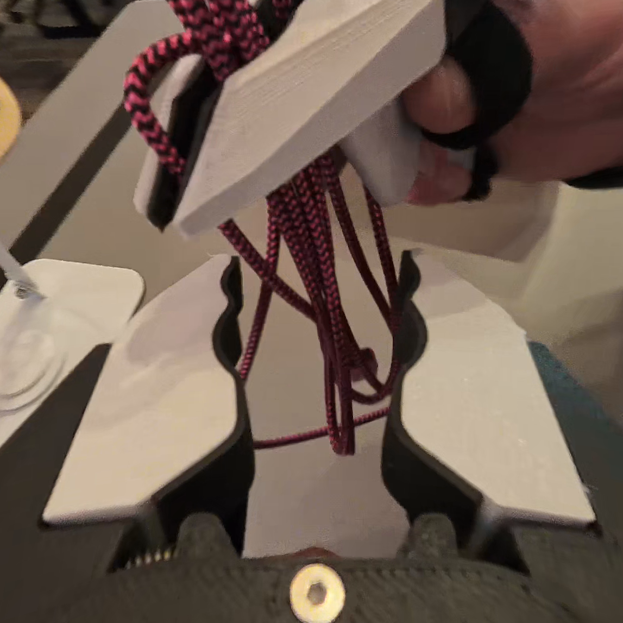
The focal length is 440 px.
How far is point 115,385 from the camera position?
0.270ft

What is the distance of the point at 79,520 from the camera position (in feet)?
0.20

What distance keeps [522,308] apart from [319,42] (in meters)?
0.30

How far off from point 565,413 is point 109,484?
0.07m

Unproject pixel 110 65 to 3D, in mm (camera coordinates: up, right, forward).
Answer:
(374, -304, 649)

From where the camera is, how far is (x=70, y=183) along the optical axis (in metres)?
0.53

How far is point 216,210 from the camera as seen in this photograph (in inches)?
3.10

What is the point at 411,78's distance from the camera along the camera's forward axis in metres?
0.08

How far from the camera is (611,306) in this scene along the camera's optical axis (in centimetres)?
31.6

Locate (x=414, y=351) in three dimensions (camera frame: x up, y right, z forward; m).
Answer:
(-0.008, 0.022, 0.093)

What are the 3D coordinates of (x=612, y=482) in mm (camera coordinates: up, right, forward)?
(-25, 44, 65)

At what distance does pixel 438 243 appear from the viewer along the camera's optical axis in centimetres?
37.4

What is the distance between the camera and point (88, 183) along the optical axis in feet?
1.73

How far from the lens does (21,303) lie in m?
0.45
